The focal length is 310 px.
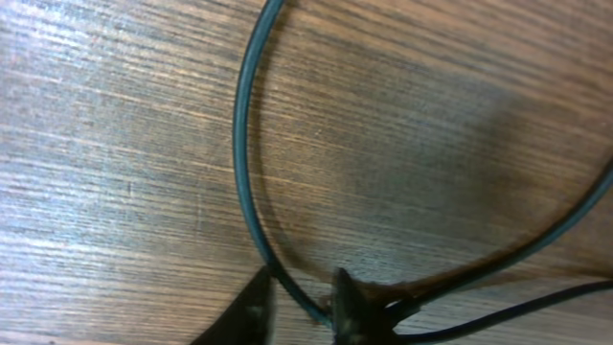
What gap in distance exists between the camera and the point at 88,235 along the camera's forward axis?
0.098 metres

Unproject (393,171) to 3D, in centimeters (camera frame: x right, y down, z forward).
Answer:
(2.9, -0.1, 10.7)

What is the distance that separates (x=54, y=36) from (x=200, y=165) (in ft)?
0.162

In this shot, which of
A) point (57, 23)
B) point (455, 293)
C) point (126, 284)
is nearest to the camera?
point (57, 23)

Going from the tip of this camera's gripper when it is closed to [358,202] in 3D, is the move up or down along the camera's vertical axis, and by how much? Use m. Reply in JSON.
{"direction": "up", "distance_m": 0.024}

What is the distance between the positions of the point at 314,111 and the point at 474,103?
54mm

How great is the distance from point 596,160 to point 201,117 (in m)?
0.145

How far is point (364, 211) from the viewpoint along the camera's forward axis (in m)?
0.110

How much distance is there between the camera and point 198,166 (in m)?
0.097

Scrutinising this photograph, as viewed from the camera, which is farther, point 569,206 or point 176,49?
point 569,206

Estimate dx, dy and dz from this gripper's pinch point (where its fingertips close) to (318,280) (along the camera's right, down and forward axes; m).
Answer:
(0.005, 0.006, 0.021)

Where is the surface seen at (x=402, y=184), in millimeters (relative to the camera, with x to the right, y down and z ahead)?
(33, 4, 109)

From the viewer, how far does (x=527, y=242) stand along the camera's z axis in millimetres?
125

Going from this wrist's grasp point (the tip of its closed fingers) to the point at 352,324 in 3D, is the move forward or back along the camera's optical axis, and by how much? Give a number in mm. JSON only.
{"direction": "back", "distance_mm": 32}

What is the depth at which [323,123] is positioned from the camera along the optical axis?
98 mm

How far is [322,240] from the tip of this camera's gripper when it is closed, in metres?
0.020

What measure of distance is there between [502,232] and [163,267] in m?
0.128

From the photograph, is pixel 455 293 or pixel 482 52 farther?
pixel 455 293

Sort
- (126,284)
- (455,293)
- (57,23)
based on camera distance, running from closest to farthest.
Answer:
1. (57,23)
2. (126,284)
3. (455,293)

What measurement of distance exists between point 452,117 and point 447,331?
0.094m

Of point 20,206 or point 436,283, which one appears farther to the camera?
point 436,283

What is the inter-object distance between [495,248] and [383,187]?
0.189 feet

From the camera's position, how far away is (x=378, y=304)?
124mm

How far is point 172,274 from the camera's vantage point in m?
0.107

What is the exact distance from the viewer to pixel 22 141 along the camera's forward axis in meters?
0.087

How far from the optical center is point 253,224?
0.337ft

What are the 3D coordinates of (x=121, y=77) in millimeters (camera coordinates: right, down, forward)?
(-52, -27, 86)
